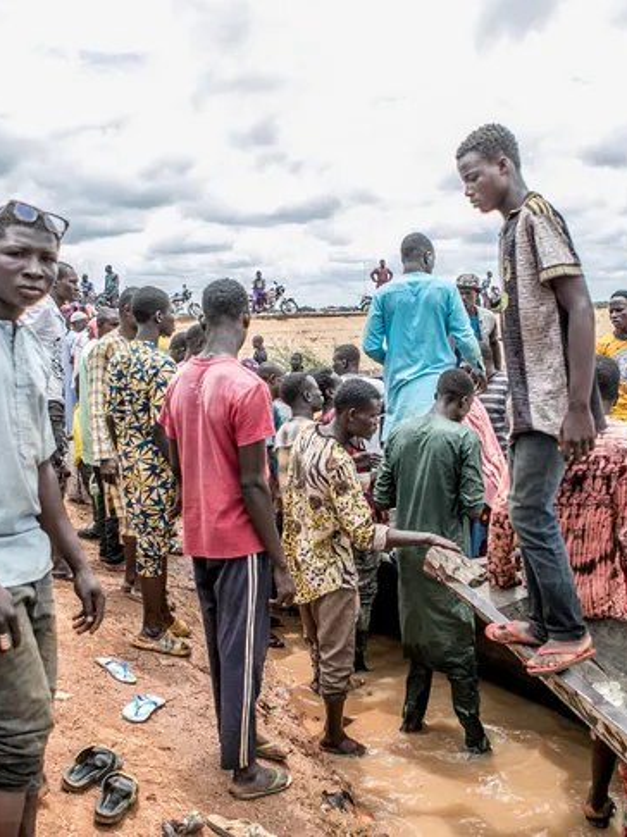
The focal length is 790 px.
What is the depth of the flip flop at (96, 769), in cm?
309.0
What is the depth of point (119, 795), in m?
2.920
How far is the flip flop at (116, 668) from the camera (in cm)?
413.7
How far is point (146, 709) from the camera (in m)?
3.833
